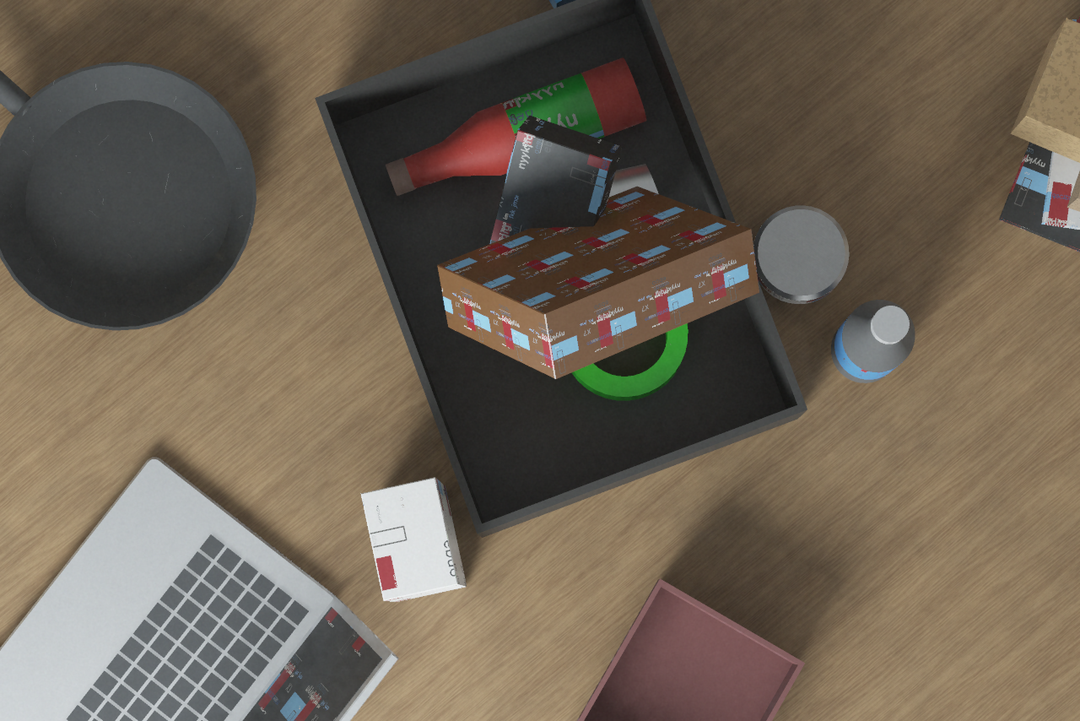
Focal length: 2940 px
* **depth of the bottle near (872, 341) (feet):** 8.0
* **depth of the box near (413, 539) (feet):** 8.0
* **depth of the spot at (967, 647) (feet):** 8.5
